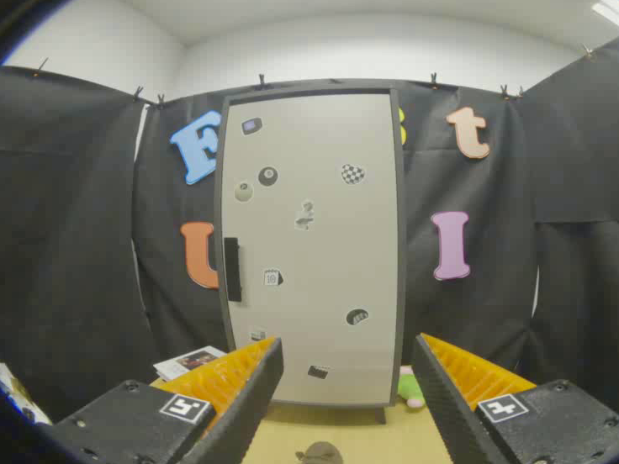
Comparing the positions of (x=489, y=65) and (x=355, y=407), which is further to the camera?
(x=489, y=65)

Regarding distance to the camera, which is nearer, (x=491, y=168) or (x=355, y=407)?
(x=355, y=407)

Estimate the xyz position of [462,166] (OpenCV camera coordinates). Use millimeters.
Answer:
(649, -332, 997)

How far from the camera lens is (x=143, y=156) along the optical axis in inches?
42.71

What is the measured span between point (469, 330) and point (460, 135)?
1021 millimetres

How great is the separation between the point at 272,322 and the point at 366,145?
47.0 cm

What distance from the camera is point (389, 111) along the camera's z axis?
50.1cm

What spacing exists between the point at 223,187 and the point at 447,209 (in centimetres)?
88.3

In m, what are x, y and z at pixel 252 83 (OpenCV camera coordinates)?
(-0.319, -0.872, 1.176)

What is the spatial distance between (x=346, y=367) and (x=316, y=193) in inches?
17.44

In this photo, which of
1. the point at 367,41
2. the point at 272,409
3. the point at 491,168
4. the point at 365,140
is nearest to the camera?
the point at 365,140

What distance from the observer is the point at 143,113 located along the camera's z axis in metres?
1.078

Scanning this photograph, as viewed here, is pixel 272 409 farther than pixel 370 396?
Yes

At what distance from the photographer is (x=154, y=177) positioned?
43.08 inches

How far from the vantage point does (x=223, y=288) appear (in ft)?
1.896

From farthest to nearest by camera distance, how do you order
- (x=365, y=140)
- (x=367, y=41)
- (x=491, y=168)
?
(x=367, y=41), (x=491, y=168), (x=365, y=140)

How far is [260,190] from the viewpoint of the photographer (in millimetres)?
551

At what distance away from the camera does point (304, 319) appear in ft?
1.791

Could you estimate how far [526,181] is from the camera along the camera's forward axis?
2.984 feet

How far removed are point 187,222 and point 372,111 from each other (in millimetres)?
914

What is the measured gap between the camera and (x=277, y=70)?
1238 millimetres

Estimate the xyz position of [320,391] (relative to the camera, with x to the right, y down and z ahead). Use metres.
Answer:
(0.014, 0.446, 0.553)

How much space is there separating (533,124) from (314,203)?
1184 millimetres
